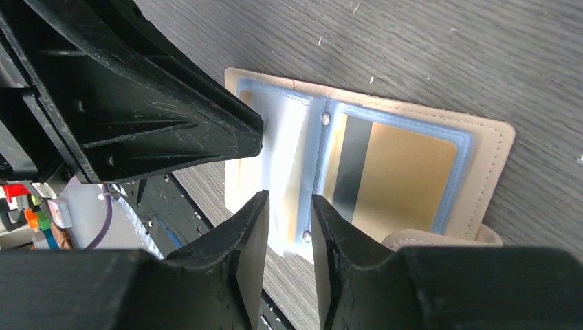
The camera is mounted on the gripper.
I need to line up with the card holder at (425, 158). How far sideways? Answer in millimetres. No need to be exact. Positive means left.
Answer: -58
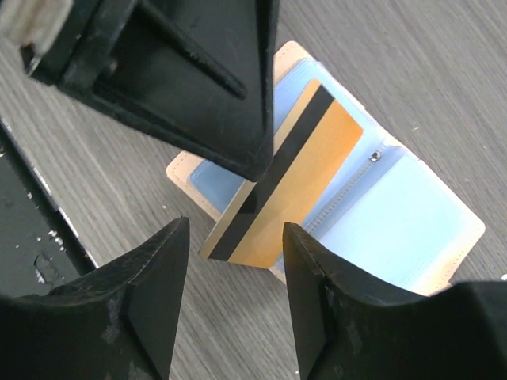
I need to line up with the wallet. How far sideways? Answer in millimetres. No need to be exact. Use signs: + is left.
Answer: -83
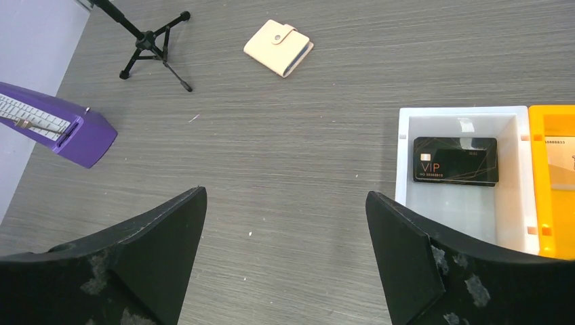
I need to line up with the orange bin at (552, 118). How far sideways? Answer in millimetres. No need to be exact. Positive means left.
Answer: -260
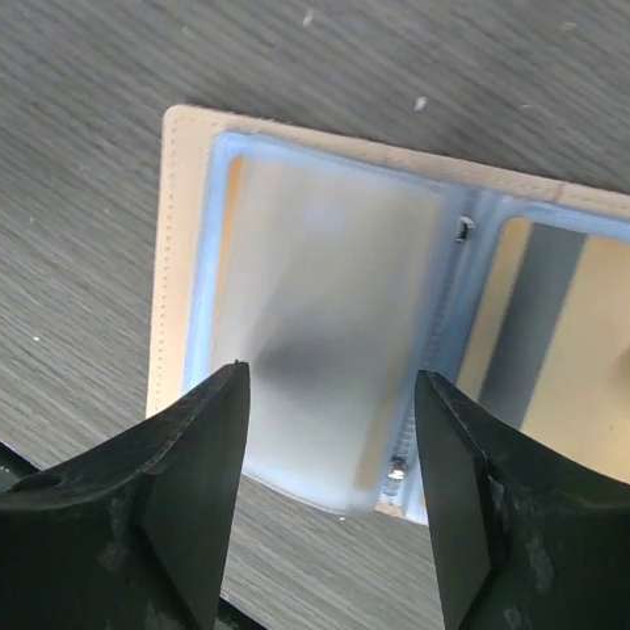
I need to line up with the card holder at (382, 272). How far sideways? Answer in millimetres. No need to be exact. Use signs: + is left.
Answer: -14
